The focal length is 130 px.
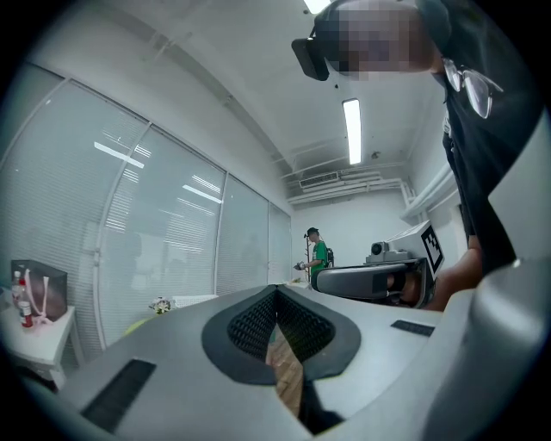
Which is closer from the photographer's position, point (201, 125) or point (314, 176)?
point (201, 125)

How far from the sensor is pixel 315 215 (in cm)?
332.4

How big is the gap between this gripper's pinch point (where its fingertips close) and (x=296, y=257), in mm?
3231

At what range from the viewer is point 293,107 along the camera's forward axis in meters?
1.625

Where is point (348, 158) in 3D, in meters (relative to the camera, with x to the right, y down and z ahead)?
(1.635, -1.420, 2.542)

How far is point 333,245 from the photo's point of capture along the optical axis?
291.8 centimetres

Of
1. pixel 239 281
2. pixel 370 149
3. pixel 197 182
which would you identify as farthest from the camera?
pixel 370 149

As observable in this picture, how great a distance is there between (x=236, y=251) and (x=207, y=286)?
55.6cm

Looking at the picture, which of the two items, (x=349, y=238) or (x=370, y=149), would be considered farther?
(x=349, y=238)

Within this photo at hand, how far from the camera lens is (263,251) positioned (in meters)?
2.105

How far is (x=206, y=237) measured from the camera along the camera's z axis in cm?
126.5

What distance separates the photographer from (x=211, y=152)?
1404 mm

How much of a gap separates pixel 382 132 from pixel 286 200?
100.56 inches

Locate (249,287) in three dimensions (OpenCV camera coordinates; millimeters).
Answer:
(-372, 923, 1696)

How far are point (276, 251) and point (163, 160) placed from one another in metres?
2.226

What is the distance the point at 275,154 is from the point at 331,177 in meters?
1.330

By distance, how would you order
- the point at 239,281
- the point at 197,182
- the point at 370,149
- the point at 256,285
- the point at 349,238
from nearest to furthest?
the point at 197,182 → the point at 239,281 → the point at 256,285 → the point at 370,149 → the point at 349,238

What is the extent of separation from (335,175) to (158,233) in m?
2.961

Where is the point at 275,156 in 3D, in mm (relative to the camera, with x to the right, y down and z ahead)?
(-14, -1492, 2771)

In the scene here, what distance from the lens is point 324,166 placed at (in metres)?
2.877

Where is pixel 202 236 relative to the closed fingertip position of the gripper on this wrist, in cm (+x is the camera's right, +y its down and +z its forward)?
(-75.7, 9.8, 111.9)

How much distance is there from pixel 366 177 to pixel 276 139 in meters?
2.086

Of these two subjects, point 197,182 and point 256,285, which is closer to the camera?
point 197,182

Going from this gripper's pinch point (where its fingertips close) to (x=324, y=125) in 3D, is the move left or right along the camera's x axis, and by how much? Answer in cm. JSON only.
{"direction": "right", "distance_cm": 83.8}

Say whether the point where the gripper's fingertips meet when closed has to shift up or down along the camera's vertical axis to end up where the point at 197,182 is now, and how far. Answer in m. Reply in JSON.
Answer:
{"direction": "up", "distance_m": 0.478}

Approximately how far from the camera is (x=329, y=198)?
3.283 meters

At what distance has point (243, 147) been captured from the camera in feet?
6.493
